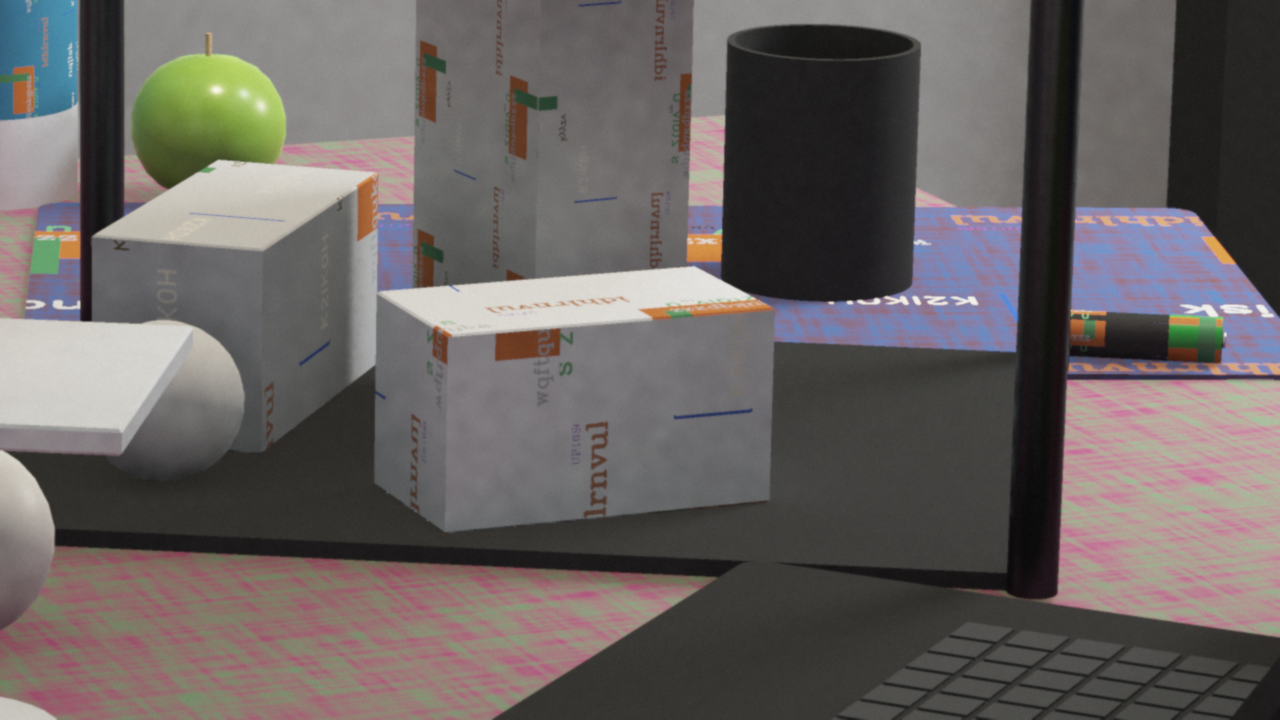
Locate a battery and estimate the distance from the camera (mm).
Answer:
[1146, 336], 2150 mm

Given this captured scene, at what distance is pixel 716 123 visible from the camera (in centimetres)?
259.9

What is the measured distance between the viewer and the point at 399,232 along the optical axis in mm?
2348

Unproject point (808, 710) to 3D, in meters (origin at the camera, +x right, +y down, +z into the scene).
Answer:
(0.052, 0.108, 1.681)

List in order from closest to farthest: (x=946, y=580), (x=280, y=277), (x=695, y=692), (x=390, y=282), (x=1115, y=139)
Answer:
1. (x=695, y=692)
2. (x=946, y=580)
3. (x=280, y=277)
4. (x=390, y=282)
5. (x=1115, y=139)

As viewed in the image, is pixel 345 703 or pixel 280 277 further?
pixel 280 277

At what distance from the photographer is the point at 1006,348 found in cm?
217.3

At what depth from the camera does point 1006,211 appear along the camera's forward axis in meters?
2.416

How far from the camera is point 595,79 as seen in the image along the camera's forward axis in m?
1.978

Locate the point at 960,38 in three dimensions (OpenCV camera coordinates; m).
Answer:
(0.294, -0.295, 5.020)

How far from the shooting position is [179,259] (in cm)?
195.9

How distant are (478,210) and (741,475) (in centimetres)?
17.0

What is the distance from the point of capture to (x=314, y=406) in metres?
2.025

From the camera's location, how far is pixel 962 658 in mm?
1733

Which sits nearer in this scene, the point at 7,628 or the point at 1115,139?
the point at 7,628

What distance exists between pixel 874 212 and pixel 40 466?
438mm

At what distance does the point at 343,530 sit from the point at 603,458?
9.4 centimetres

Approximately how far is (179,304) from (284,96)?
3326 mm

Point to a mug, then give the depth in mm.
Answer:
[820,162], 2229 mm
